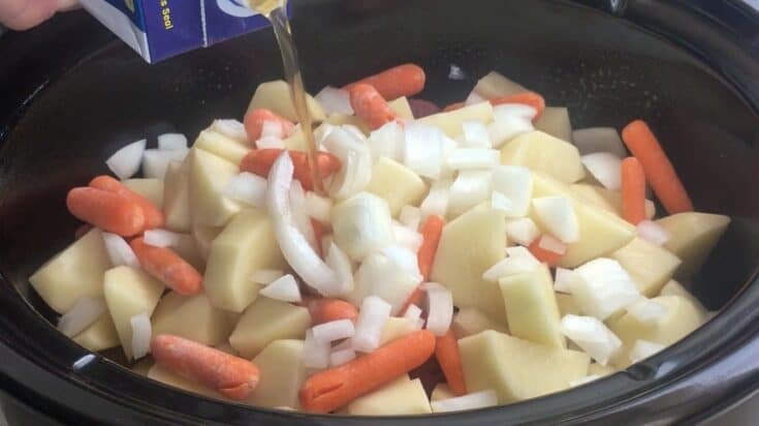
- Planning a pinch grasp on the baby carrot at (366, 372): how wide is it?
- 13 mm
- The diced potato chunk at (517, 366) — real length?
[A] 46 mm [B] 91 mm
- A
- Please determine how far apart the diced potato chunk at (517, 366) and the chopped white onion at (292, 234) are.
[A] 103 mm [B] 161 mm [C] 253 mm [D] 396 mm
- A
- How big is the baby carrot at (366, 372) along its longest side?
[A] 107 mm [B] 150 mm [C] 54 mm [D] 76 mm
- C
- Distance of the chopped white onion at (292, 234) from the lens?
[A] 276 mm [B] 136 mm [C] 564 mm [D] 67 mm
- C
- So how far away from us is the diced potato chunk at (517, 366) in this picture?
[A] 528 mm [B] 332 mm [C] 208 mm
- A
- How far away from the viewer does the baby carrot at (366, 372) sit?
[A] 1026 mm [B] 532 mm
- B
